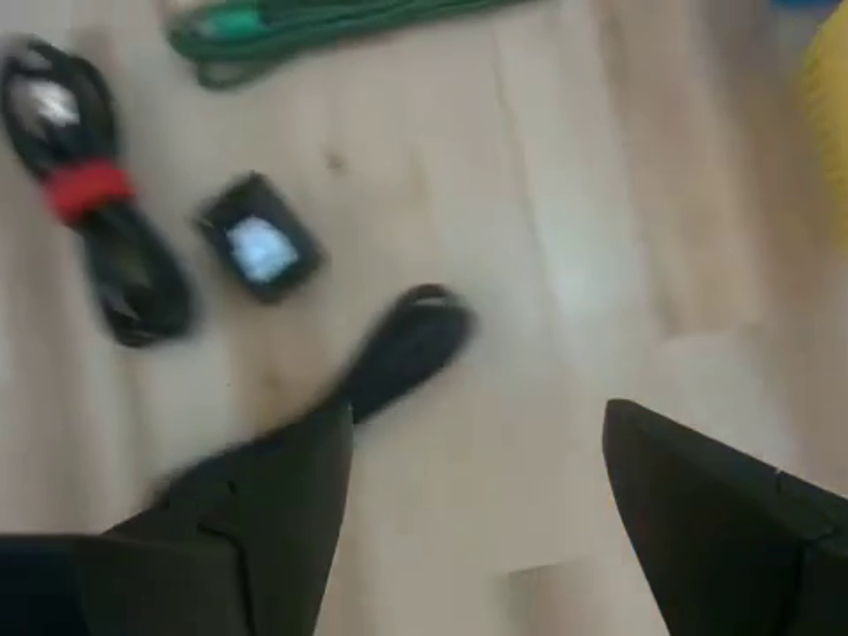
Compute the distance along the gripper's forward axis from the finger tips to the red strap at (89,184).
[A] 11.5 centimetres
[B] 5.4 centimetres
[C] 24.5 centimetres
A
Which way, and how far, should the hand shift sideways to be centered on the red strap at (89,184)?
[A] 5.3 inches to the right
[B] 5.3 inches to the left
B
